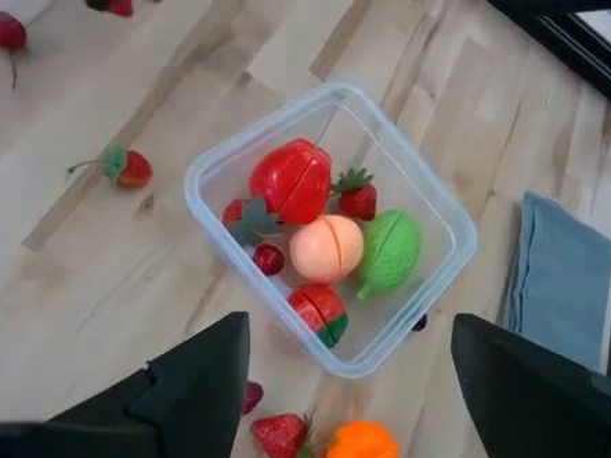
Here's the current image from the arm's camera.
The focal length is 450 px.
Q1. Along the approach axis only, how far from the fingertips to the cherry seen at (4, 32)?
A1. 24.0 centimeters.

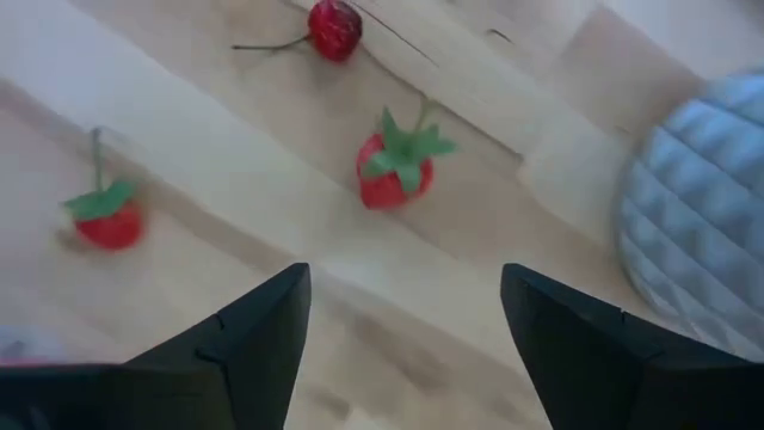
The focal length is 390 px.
Q2. Along the approach axis only, how far from the fingertips to the small strawberry seen at (398, 170)?
A2. 4.9 centimeters.

